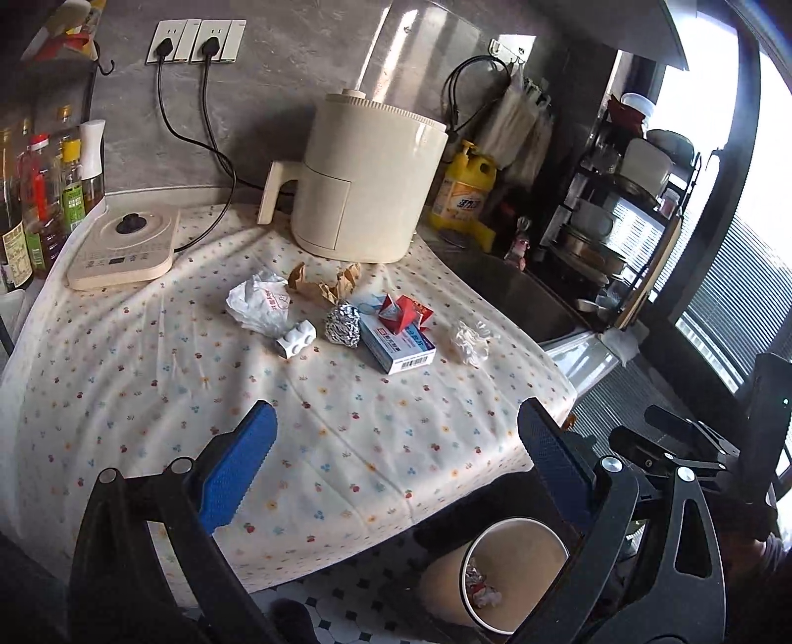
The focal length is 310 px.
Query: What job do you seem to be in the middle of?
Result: Clearing trash into a bin
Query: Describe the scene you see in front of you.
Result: I see a kitchen counter covered with a patterned white cloth, with crumpled scraps and a small box scattered in the middle. A cream appliance with a handle stands at the back, with bottles to the left and a sink and dish rack to the right. Below the counter's edge is an open bin with some scraps inside.
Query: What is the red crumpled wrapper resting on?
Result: It is resting on a small blue and white box.
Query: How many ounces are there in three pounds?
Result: There are 48 ounces in three pounds.
Query: would the foil ball @ (343, 325) be more than 0.02 m across
Result: Yes
